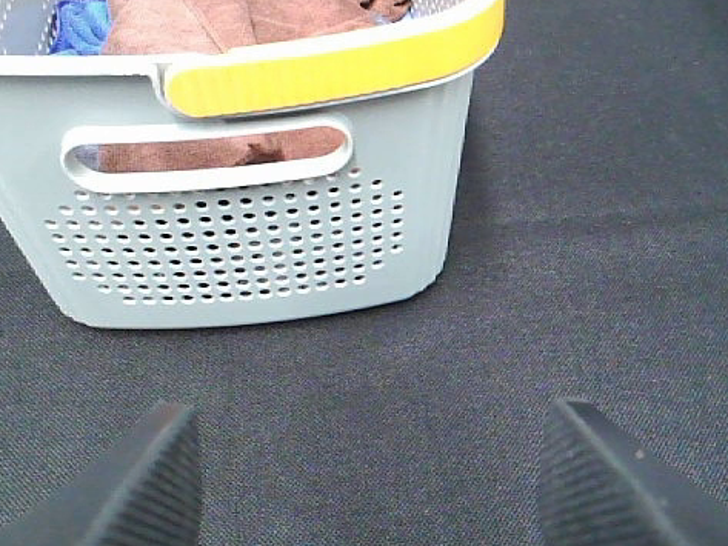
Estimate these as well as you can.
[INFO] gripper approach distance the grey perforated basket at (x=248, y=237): 9.8 inches
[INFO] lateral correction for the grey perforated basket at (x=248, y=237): Left
